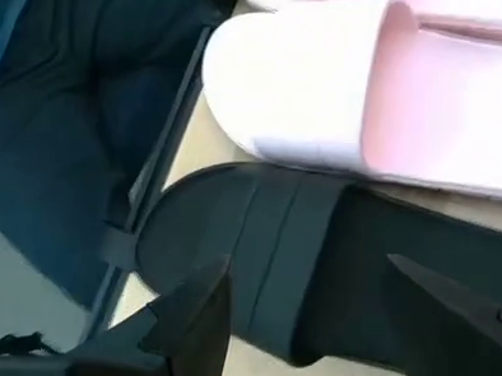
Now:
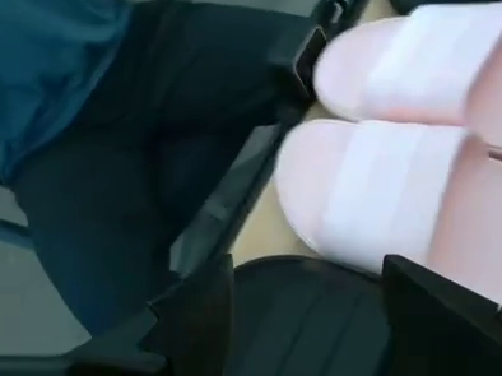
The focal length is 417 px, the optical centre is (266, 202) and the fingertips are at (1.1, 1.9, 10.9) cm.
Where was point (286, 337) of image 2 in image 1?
[228, 244]
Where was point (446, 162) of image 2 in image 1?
[373, 30]
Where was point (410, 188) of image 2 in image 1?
[338, 68]
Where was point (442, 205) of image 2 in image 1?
[371, 77]
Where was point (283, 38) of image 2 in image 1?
out of view
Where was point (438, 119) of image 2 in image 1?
out of view
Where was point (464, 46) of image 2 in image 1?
out of view
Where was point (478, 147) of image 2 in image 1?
[406, 15]
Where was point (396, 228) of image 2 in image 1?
[328, 118]
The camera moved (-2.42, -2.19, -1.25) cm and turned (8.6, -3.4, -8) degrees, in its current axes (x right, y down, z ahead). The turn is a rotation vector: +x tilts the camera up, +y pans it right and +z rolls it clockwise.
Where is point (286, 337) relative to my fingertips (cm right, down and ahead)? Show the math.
Match in image 1: (228, 244)
Lens distortion: small
With the camera's turn undone = (228, 244) rotated by (-8.6, 3.4, 8) degrees = (242, 304)
Shift in x = 242 - 286 = -44 px
Pixels from centre = 242 - 266 = -24 px
Depth = (focal length * move right - pixels from centre * move ahead) / shift = (417 * (-2.42) - (-24) * (-1.25)) / (-44) = (-1009.14 - 30) / (-44) = -1039.14 / (-44) = 23.6 cm
Right of the camera = (x - centre x) * depth / focal length = (286 - 266) * 23.6 / 417 = 1.1 cm
Down from the camera = (y - centre y) * depth / focal length = (337 - 202) * 23.6 / 417 = 7.6 cm
From the fingertips = (right, down, depth) - fingertips = (1.1, 7.6, 23.6) - (1.1, 1.9, 10.9) = (0.0, 5.7, 12.7) cm
If I closed now, would that point be between the fingertips? no
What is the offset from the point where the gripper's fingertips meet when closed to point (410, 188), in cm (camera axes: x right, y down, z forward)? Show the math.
Match in image 1: (338, 68)
Lens distortion: small
With the camera's turn undone = (338, 68) rotated by (-8.6, 3.4, 8) degrees = (374, 146)
Shift in y = 146 - 188 = -42 px
Pixels from centre = 146 - 202 = -56 px
Depth = (focal length * move down - pixels from centre * move ahead) / shift = (417 * (-2.19) - (-56) * (-1.25)) / (-42) = (-913.23 - 70) / (-42) = -983.23 / (-42) = 23.4 cm
Right of the camera = (x - centre x) * depth / focal length = (410 - 266) * 23.4 / 417 = 8.1 cm
Down from the camera = (y - centre y) * depth / focal length = (188 - 202) * 23.4 / 417 = -0.8 cm
From the fingertips = (right, down, depth) - fingertips = (8.1, -0.8, 23.4) - (1.1, 1.9, 10.9) = (7.0, -2.7, 12.5) cm
If I closed now, would that point be between the fingertips? no
